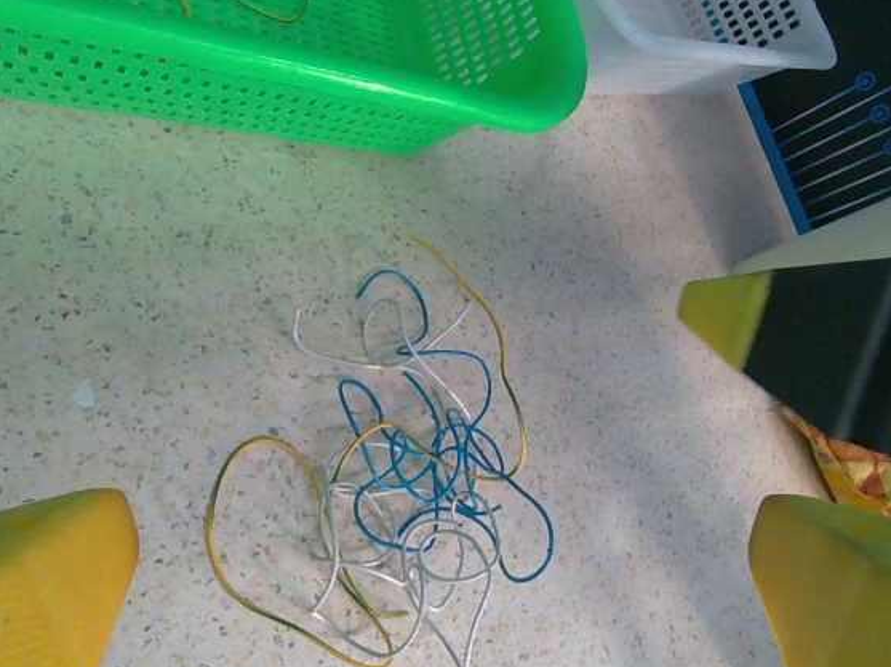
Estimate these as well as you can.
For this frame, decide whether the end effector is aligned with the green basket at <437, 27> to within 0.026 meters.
Nope.
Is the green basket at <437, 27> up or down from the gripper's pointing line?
Up.
